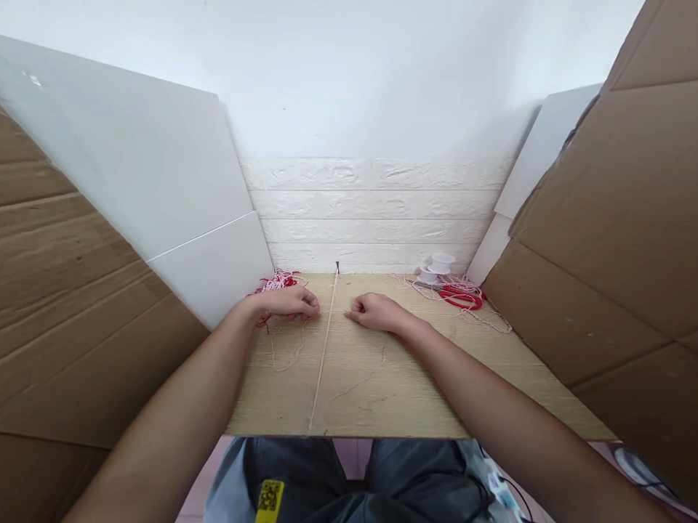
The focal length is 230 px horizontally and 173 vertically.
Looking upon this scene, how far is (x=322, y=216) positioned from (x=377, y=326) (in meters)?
0.305

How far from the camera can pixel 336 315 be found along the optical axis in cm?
45.2

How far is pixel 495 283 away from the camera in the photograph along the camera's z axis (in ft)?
1.496

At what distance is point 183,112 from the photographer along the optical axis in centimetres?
33.4

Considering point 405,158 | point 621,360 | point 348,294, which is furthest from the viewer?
point 348,294

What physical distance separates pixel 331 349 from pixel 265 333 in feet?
0.424

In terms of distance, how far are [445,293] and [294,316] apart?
12.97 inches

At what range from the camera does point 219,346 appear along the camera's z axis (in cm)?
30.5

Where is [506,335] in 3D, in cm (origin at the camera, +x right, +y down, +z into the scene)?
(28.2, 17.5, 40.5)

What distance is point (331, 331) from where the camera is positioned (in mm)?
416

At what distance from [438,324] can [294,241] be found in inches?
14.98

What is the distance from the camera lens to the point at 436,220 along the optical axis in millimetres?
484

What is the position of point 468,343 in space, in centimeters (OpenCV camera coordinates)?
(20.3, 18.6, 38.7)

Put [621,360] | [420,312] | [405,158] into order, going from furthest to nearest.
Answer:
[420,312] → [405,158] → [621,360]

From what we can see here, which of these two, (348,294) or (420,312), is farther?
(348,294)

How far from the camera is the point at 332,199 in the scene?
45.2cm

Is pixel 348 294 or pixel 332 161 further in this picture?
pixel 348 294

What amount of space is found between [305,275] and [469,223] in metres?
0.417

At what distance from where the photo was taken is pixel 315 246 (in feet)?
1.769

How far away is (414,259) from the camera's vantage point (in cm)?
55.9

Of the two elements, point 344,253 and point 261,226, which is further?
point 344,253

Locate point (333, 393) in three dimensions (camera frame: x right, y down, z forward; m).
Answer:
(-0.021, 0.239, 0.313)

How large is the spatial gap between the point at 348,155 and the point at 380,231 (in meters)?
0.201
